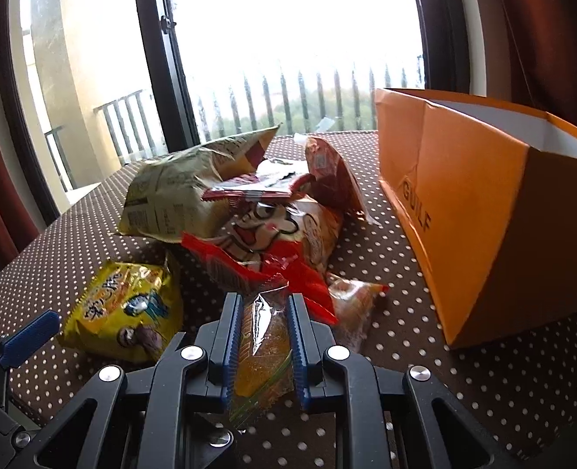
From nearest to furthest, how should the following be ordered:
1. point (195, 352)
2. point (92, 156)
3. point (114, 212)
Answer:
point (195, 352) < point (114, 212) < point (92, 156)

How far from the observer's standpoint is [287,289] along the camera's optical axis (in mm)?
125

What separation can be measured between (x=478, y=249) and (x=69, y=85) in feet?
8.895

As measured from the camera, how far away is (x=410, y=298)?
164 millimetres

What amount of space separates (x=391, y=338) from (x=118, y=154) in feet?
8.766

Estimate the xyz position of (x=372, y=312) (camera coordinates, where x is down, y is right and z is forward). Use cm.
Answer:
(4.8, 5.2, 15.7)

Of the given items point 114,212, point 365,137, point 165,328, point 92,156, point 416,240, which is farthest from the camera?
point 92,156

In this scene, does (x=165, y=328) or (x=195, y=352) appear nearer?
(x=195, y=352)

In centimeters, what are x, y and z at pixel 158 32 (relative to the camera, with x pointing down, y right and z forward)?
(-52.6, -31.9, 49.4)

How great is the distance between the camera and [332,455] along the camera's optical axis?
92mm

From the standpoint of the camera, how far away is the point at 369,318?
15.3cm

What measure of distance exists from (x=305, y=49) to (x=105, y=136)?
7.194 ft

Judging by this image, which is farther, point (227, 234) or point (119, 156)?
point (119, 156)

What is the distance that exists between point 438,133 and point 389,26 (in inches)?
25.92

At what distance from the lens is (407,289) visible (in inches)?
6.72

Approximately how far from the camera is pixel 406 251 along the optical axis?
0.203 meters

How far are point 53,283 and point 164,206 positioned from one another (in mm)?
181

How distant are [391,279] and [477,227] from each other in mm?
87

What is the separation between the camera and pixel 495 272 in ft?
0.295

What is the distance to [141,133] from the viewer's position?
6.554ft

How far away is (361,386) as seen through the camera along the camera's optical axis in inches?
2.47

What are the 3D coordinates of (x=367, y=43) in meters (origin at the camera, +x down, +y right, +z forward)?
(-0.502, 0.223, 0.571)

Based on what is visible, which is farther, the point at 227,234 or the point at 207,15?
the point at 207,15
